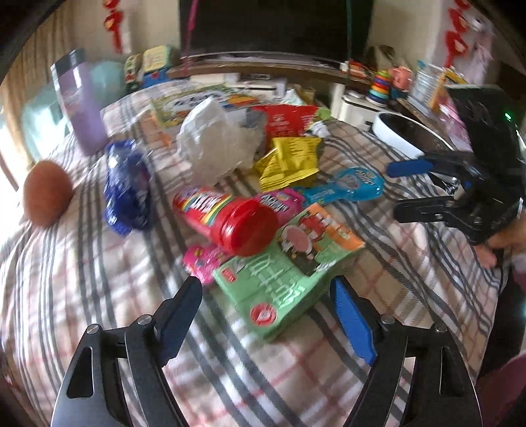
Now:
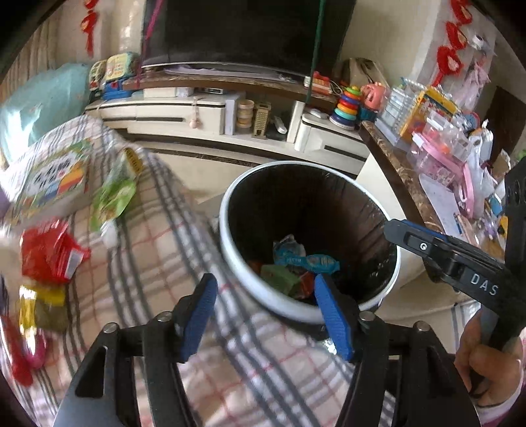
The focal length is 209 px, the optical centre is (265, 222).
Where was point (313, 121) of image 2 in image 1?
[354, 100]
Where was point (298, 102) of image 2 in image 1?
[338, 85]
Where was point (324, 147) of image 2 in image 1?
[365, 122]
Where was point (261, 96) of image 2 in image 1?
[303, 80]
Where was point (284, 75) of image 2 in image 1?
[321, 62]
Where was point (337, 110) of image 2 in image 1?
[372, 91]
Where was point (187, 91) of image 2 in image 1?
[236, 76]
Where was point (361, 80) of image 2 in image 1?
[386, 64]
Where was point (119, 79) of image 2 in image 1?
[159, 70]
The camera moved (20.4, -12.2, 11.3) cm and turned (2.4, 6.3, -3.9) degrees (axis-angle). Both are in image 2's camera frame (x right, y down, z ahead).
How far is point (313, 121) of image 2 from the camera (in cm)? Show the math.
Same point in image 1: (354, 100)
Lens distortion: too large to triangulate
Depth: about 95.3 cm
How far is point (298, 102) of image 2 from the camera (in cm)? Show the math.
Same point in image 1: (338, 85)
Lens distortion: too large to triangulate
Depth: about 94.0 cm
